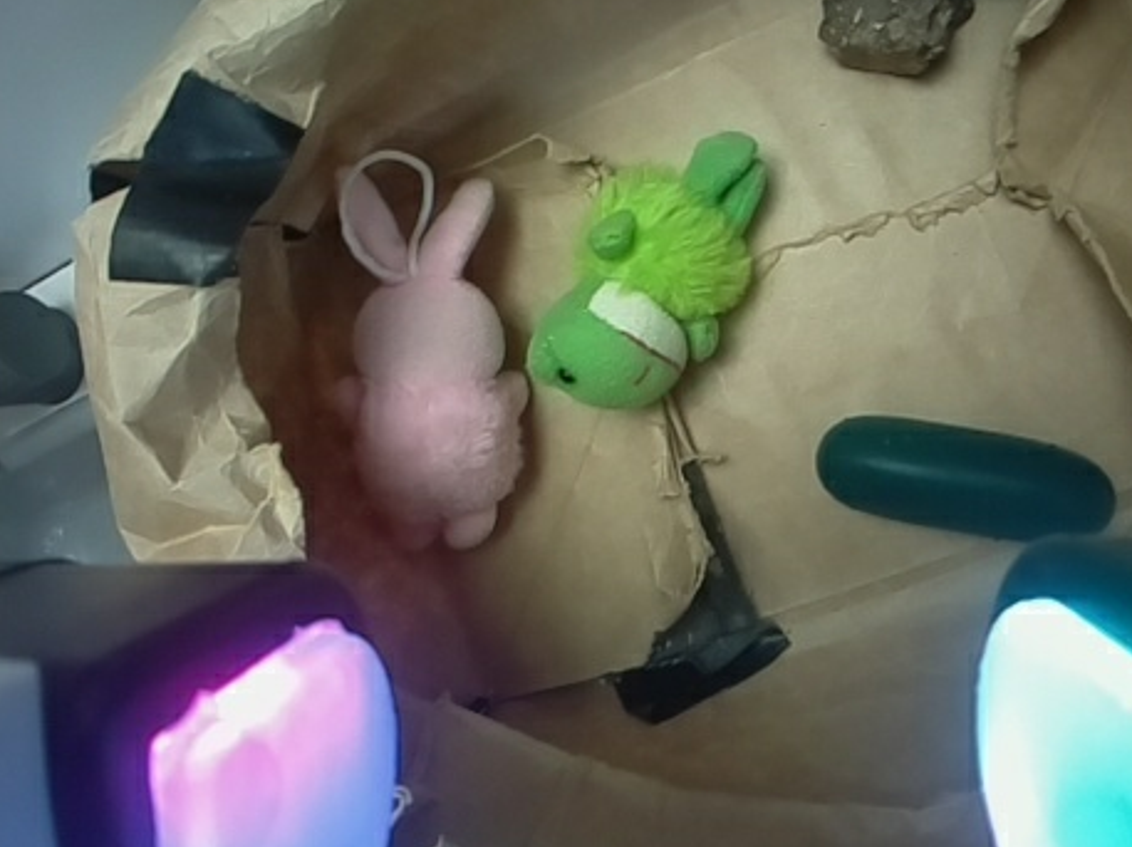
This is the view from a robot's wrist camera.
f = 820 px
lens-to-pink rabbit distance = 20.0 cm
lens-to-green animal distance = 19.2 cm
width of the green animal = 4.1 cm
